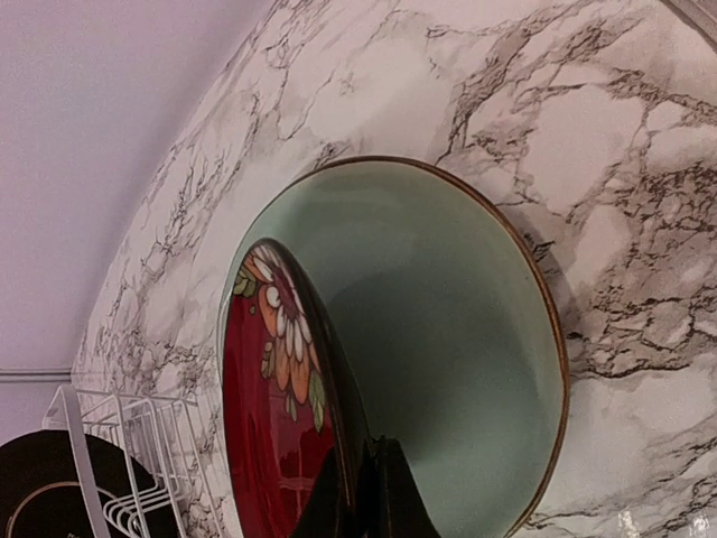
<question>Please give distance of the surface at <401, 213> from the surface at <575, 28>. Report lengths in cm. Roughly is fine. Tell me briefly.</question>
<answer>Best guess: 11 centimeters.</answer>
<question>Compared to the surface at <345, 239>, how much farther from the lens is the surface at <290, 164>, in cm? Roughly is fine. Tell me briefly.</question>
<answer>by 5 centimeters</answer>
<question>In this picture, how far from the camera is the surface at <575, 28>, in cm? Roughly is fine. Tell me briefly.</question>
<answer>Approximately 12 centimeters.</answer>
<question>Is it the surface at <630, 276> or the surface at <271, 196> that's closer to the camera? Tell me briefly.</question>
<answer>It's the surface at <630, 276>.</answer>
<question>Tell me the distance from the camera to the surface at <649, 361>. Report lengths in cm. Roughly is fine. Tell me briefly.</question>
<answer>Maybe 10 centimeters.</answer>
